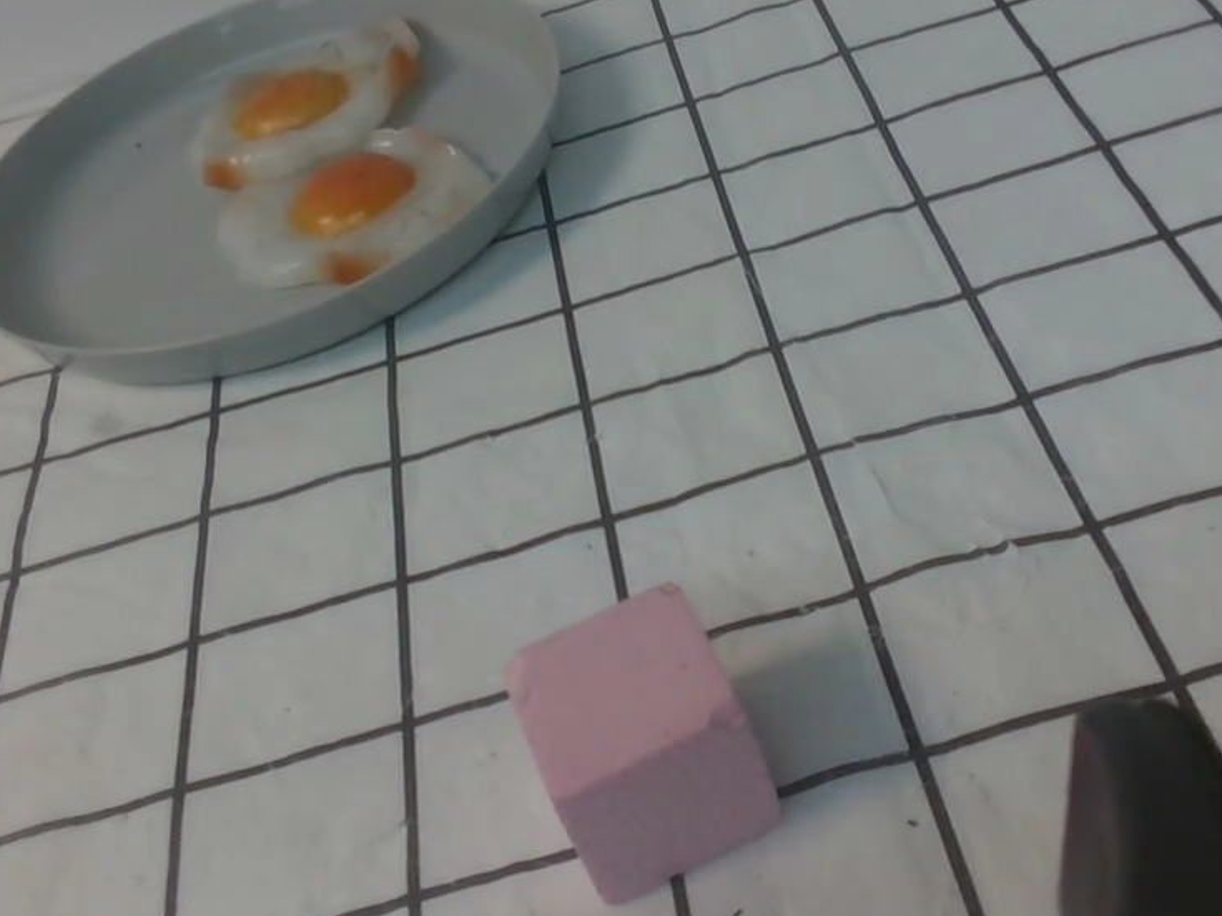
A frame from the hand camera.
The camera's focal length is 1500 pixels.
- So how long's the pink cube at (x=650, y=758)?
[a] 33.5 cm [b] 9.0 cm [c] 4.6 cm [d] 17.3 cm
- c
- Measure the width of the pink cube at (x=650, y=758) from the image.
[a] 1.2 cm [b] 2.0 cm [c] 3.3 cm [d] 5.5 cm
- c
